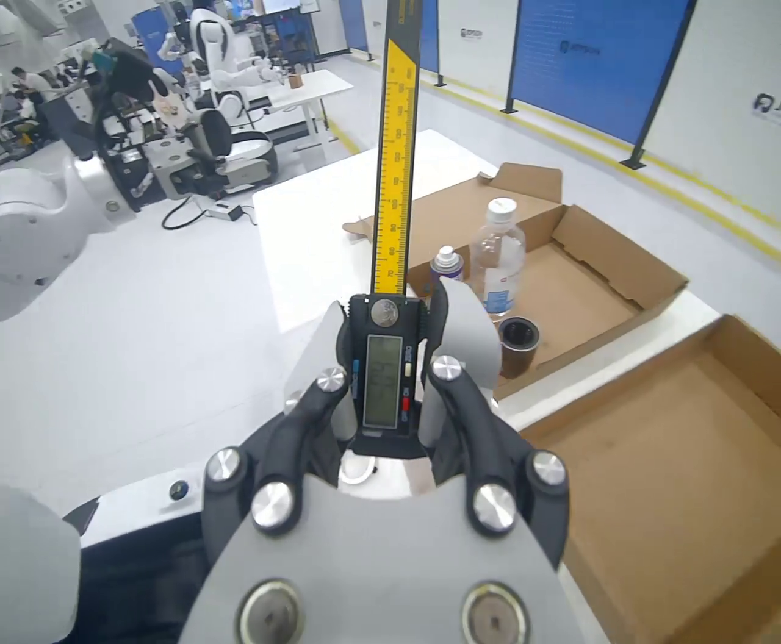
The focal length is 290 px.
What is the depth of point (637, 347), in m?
0.377
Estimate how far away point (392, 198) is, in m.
0.123
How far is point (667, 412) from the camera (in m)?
0.323
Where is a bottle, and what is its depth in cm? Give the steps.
Pixel: (497, 251)
Opposite edges: (470, 258), (524, 258)
Span in the image = 524 - 470 = 54 px
Actual span ≈ 6.3 cm
Distance = focal length × actual span / span in the image = 290 × 6.3 / 54 = 33.8 cm
